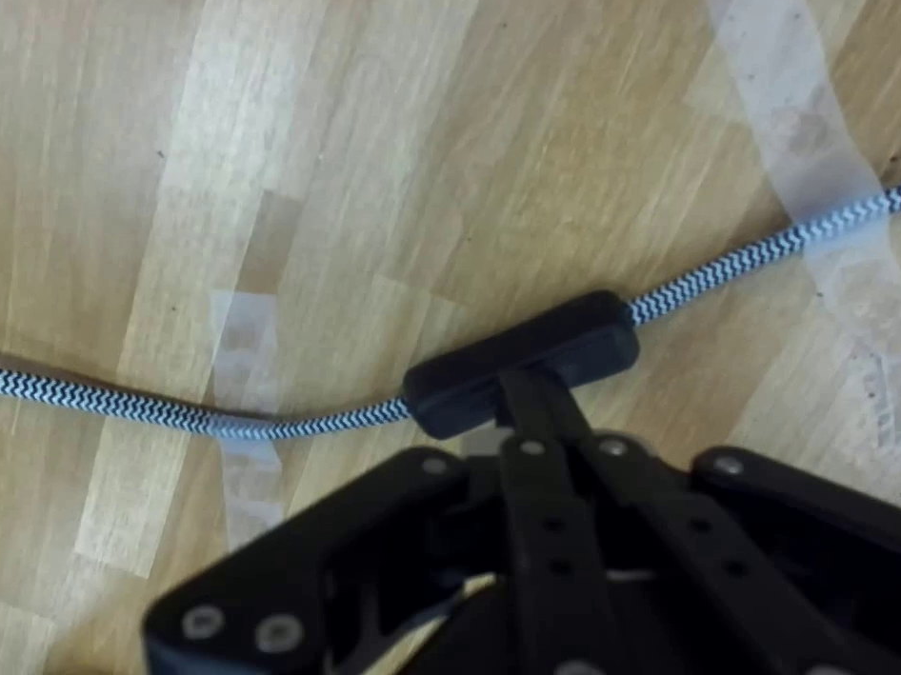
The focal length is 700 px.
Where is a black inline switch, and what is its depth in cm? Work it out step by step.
Location: (575, 343)
Endpoints: (411, 412), (631, 320)
Size in the image = √((631 - 411)² + (412 - 320)²) = 238 px
Actual size ≈ 5.6 cm
Depth = focal length × actual size / size in the image = 700 × 5.6 / 238 = 16.5 cm
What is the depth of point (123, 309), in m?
0.187
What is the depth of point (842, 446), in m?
0.182
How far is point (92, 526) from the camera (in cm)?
21.3
